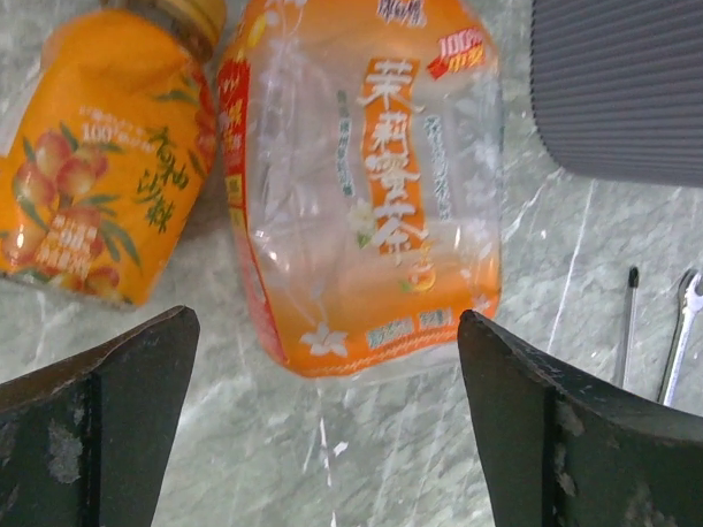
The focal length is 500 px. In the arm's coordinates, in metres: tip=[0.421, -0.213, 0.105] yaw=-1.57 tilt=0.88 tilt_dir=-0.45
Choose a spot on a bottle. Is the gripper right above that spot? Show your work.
Bottle: at (74, 201)
Going straight down, the gripper lands at: (297, 303)
Gap right in the picture ≈ -0.066 m
Gap up in the picture ≈ 0.034 m
Picture right, in the arm's axes = (cos(yaw), sin(yaw)) = (cos(-1.57), sin(-1.57)) = (0.001, -1.000)
Picture up, in the arm's axes = (-sin(yaw), cos(yaw)) = (1.000, 0.001)
Move = gap right × picture right + gap up × picture up = -0.066 × (0.001, -1.000) + 0.034 × (1.000, 0.001) = (0.034, 0.066) m
Goal = tip + move = (0.421, -0.213) + (0.034, 0.066) = (0.455, -0.147) m
Length of the move = √(0.034² + 0.066²) = 0.074 m
Lined up (within 0.02 m)? 0.074 ≥ 0.02, so no
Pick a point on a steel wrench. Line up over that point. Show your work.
Steel wrench: at (694, 285)
Going straight down, the gripper lands at: (297, 303)
Gap right in the picture ≈ 0.364 m
Gap up in the picture ≈ -0.029 m (as if seen from straight overhead; perspective puts the point's pixel above the landing spot)
Picture right, in the arm's axes = (cos(yaw), sin(yaw)) = (cos(-1.57), sin(-1.57)) = (0.001, -1.000)
Picture up, in the arm's axes = (-sin(yaw), cos(yaw)) = (1.000, 0.001)
Move = gap right × picture right + gap up × picture up = 0.364 × (0.001, -1.000) + (-0.029) × (1.000, 0.001) = (-0.029, -0.364) m
Goal = tip + move = (0.421, -0.213) + (-0.029, -0.364) = (0.392, -0.577) m
Length of the move = √((-0.029)² + (-0.364)²) = 0.365 m
Lined up to begin with (within 0.02 m)? 0.365 ≥ 0.02, so no
